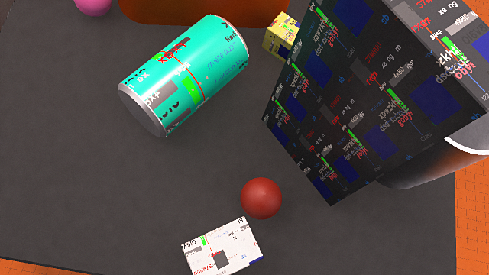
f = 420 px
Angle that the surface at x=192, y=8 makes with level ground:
90°
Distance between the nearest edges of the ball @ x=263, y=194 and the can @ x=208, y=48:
8.5 centimeters
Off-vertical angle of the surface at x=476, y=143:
1°
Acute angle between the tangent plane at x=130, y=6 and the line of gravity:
0°
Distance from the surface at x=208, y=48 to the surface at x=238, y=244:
18.2 centimeters
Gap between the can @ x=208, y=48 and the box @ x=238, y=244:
9.9 centimeters
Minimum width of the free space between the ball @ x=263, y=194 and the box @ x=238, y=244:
0.6 centimeters
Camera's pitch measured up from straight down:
21°
